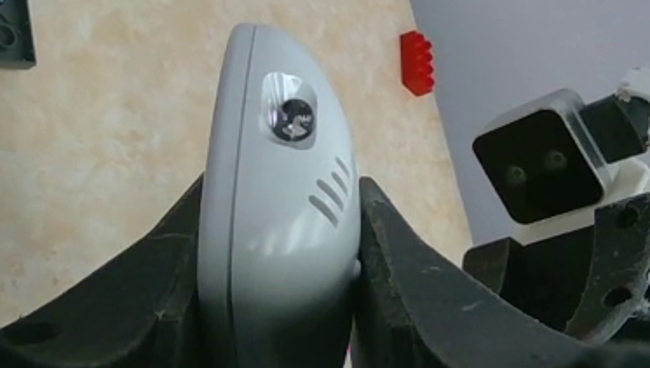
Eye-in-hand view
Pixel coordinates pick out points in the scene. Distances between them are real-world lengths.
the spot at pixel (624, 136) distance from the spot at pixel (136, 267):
229 mm
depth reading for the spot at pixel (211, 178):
94 mm
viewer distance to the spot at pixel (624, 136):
282 mm
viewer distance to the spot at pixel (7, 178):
377 mm
